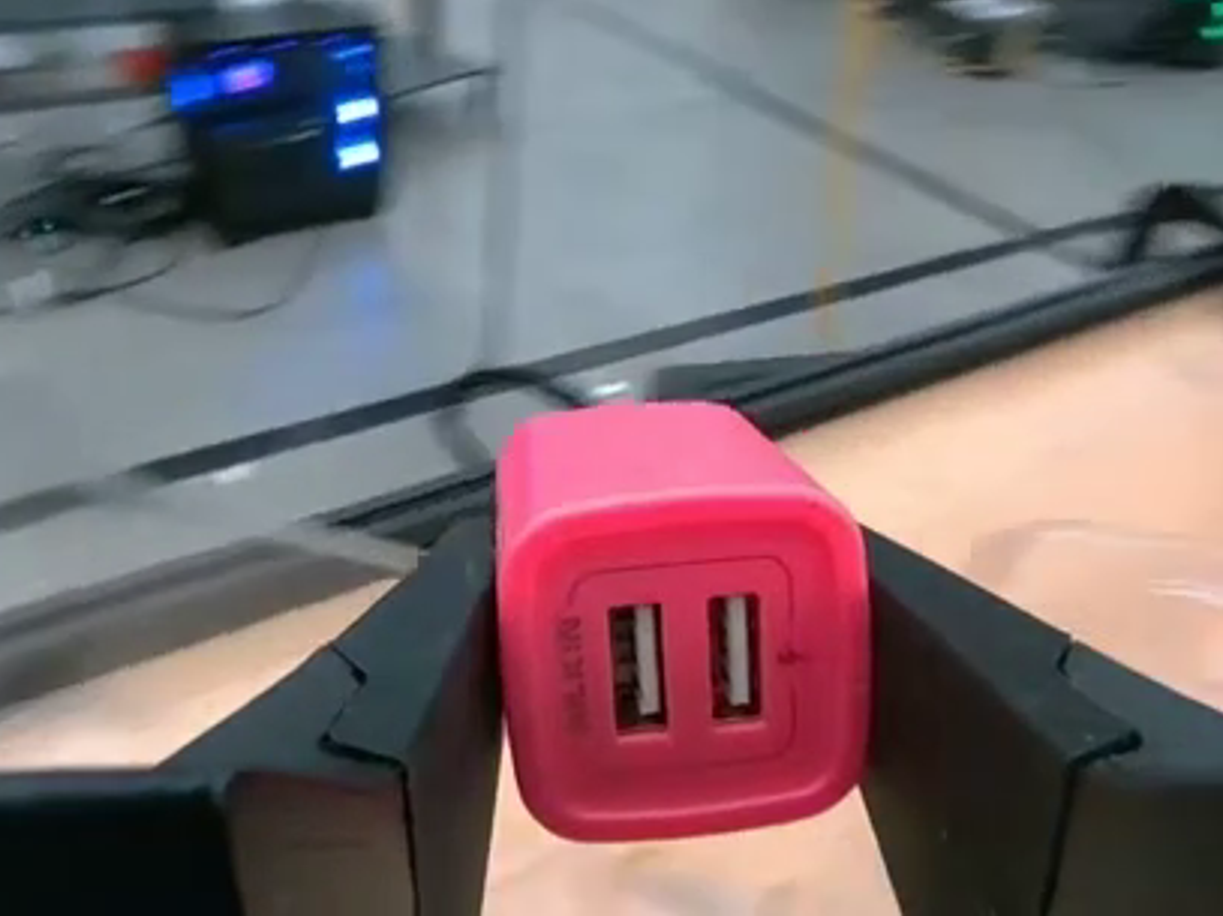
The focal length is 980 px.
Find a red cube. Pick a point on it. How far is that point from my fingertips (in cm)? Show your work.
Where the fingertips would meet: pixel (660, 556), depth ≈ 11.0 cm
Red cube: pixel (674, 620), depth ≈ 8.4 cm
Ahead = object depth - fingertip depth = 8.4 - 11.0 = -2.6 cm
Right of the fingertips ≈ -0.1 cm
Down from the fingertips ≈ 0.1 cm
Straight-line distance = √(ahead² + right² + down²) = √((-2.6)² + (-0.1)² + 0.1²) = 2.6 cm
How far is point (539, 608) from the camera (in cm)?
8.3
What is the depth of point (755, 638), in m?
0.085
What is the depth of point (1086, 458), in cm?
42.2
